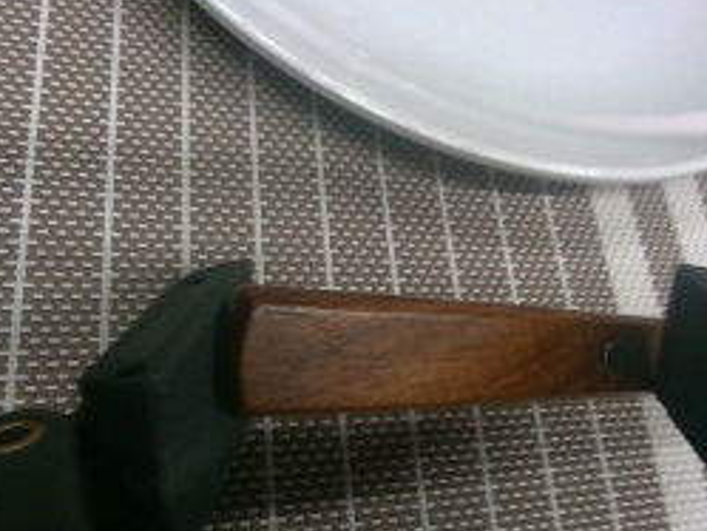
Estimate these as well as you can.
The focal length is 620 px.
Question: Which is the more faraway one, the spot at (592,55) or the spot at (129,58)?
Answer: The spot at (592,55).

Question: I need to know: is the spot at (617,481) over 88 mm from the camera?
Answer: Yes.

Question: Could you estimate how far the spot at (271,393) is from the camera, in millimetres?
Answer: Roughly 78 mm.

